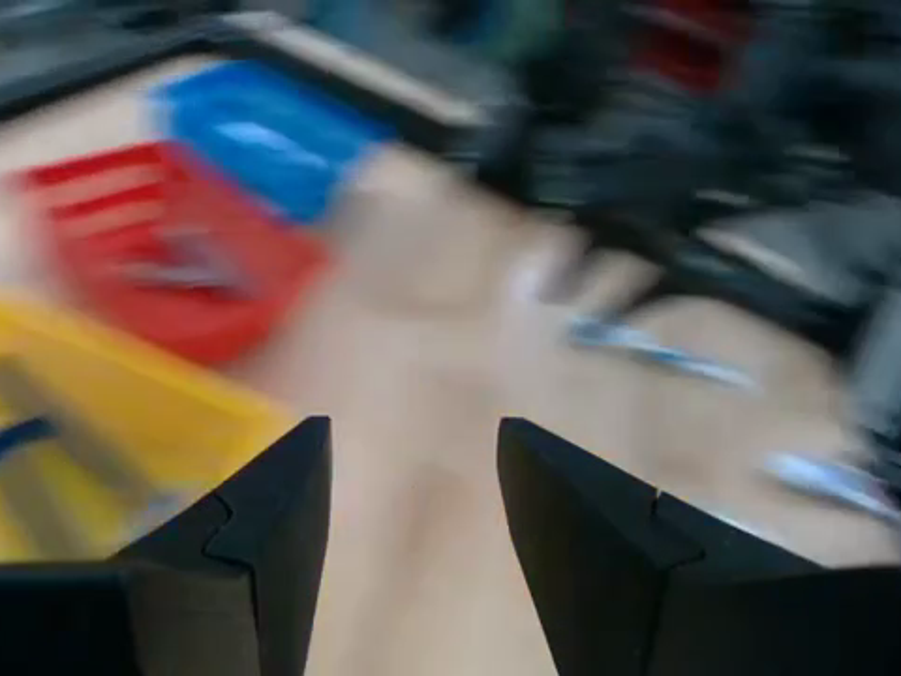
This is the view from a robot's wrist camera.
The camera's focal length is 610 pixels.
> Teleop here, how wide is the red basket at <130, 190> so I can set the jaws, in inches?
about 6 inches
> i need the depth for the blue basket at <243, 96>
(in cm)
about 53 centimetres
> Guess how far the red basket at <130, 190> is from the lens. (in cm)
about 40 centimetres
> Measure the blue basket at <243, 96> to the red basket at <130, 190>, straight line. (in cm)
about 18 centimetres
